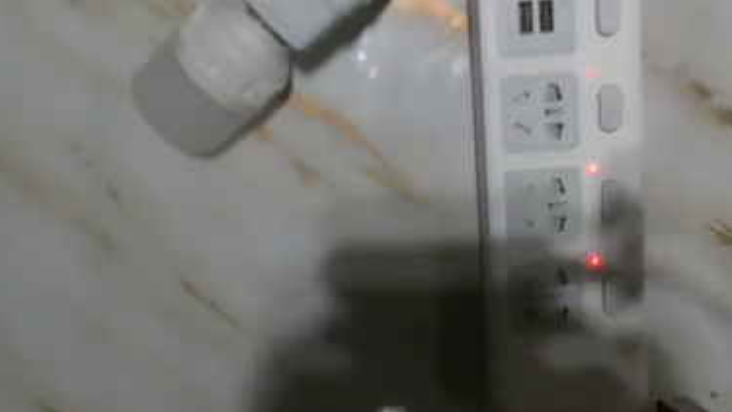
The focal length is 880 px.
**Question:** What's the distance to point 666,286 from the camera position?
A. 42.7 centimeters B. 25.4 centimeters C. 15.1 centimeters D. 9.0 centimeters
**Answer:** A. 42.7 centimeters

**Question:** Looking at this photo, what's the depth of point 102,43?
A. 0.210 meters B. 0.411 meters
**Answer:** B. 0.411 meters

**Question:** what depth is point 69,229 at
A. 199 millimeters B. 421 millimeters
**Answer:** B. 421 millimeters

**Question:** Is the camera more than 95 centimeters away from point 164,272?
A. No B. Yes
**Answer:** A. No

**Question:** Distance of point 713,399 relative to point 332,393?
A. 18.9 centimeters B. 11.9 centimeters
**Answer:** A. 18.9 centimeters

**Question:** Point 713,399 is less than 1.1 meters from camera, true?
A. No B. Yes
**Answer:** B. Yes

